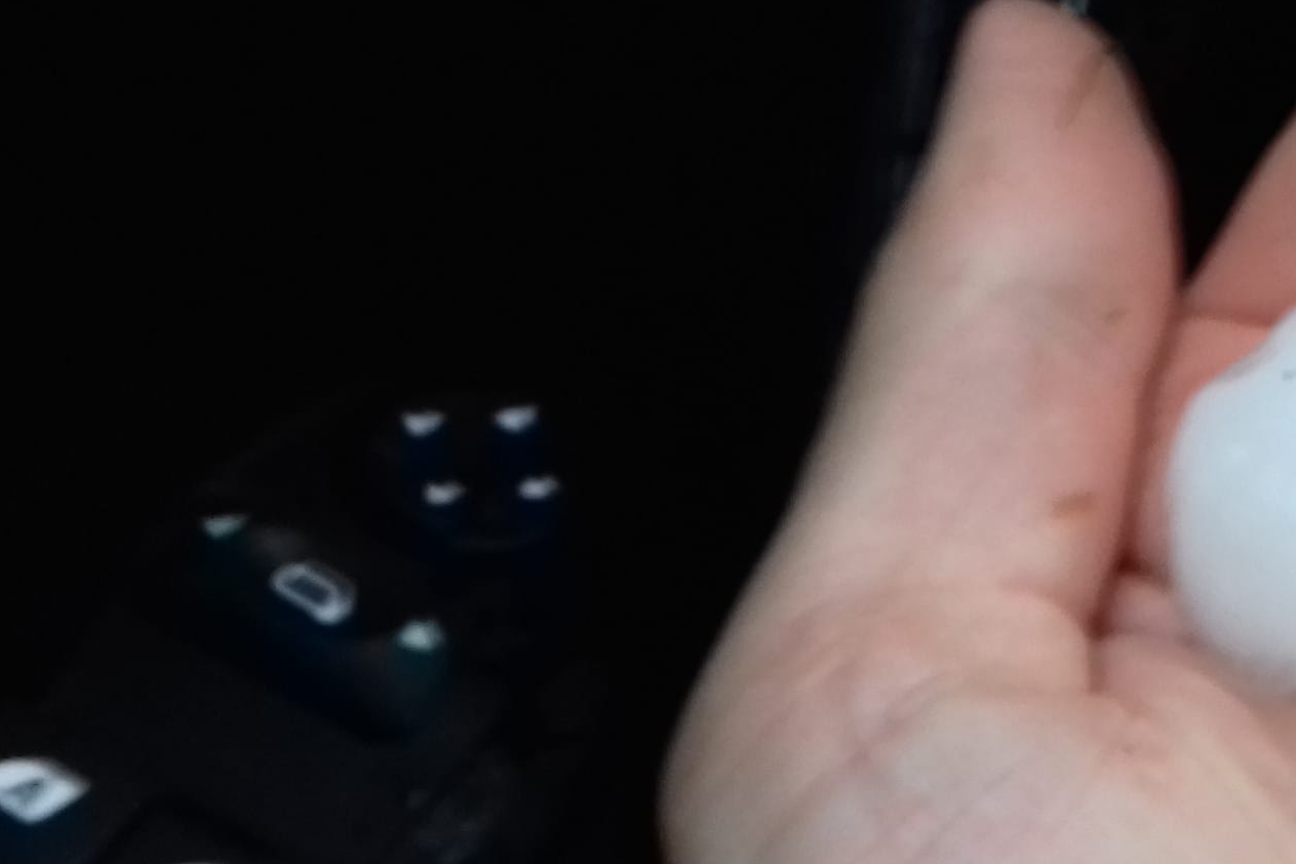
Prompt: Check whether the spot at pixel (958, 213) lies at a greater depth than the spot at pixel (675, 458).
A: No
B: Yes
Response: A

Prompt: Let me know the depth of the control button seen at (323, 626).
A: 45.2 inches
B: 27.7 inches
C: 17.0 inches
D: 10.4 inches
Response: C

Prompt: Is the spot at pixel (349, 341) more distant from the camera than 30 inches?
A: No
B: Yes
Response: A

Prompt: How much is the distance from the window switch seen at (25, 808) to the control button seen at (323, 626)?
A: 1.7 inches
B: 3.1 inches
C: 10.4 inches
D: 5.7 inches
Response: A

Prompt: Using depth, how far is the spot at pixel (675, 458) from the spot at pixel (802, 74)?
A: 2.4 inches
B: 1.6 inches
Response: A

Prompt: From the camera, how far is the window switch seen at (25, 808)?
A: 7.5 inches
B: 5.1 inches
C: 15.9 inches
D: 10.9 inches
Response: C

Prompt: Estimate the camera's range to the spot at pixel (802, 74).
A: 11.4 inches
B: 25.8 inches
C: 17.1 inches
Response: C

